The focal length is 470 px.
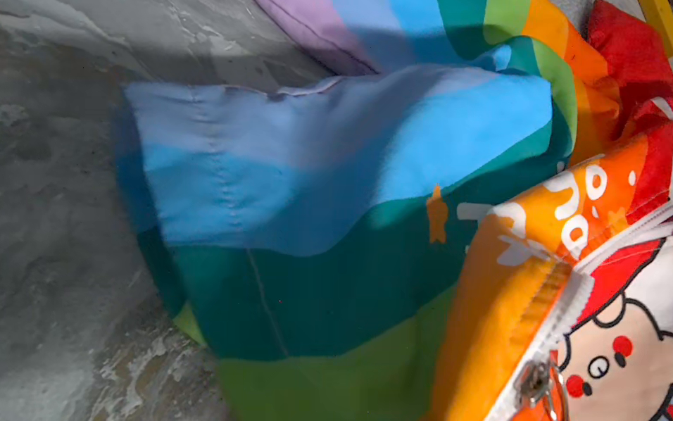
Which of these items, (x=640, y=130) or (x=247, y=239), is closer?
(x=247, y=239)

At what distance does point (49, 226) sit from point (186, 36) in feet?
0.309

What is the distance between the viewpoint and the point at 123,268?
19.9cm

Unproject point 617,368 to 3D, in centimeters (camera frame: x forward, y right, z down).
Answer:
(24.3, 16.4, 8.6)

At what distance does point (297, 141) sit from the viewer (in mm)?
201

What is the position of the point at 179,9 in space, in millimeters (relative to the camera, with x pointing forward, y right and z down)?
(235, -65, -82)

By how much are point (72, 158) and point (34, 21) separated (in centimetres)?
5.1

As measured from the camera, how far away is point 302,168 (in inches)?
7.73

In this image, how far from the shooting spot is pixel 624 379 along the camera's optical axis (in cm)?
23.9

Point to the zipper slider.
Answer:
(538, 384)

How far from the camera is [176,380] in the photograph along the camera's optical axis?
19.5 cm

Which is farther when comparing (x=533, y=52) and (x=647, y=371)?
(x=533, y=52)

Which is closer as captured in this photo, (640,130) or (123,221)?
(123,221)

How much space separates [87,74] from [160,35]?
34 mm

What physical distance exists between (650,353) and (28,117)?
0.313 m

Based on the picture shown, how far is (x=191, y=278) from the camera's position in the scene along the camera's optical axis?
17.1cm

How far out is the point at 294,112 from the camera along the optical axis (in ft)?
0.675

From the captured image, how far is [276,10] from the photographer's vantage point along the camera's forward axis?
247 millimetres
